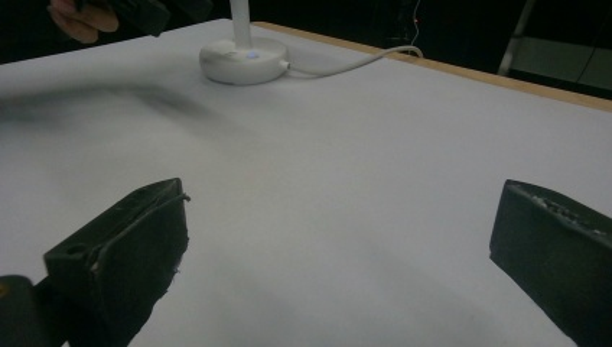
Say the depth of the spot at pixel (88, 201).
22.6 centimetres

Between the spot at pixel (179, 122) and the spot at pixel (416, 301), what's closest to the camera?
The spot at pixel (416, 301)

Work out how far the spot at pixel (88, 201) is from the spot at pixel (100, 113).
14.6 centimetres

